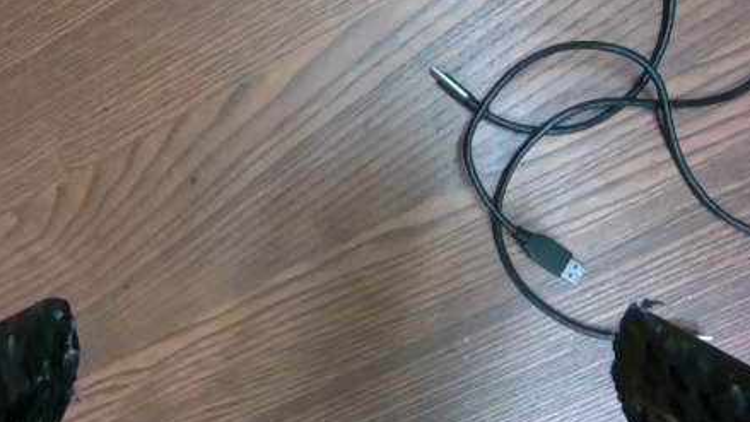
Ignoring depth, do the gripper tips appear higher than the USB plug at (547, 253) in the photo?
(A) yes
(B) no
(B) no
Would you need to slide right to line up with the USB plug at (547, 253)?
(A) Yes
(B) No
(A) Yes
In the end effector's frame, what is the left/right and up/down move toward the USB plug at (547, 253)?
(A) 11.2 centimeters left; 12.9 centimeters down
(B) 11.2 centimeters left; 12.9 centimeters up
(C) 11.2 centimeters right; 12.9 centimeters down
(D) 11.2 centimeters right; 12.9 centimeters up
(C) 11.2 centimeters right; 12.9 centimeters down
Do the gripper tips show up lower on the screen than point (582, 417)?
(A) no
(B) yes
(A) no
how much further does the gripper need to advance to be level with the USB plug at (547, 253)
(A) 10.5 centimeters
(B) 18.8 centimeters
(B) 18.8 centimeters
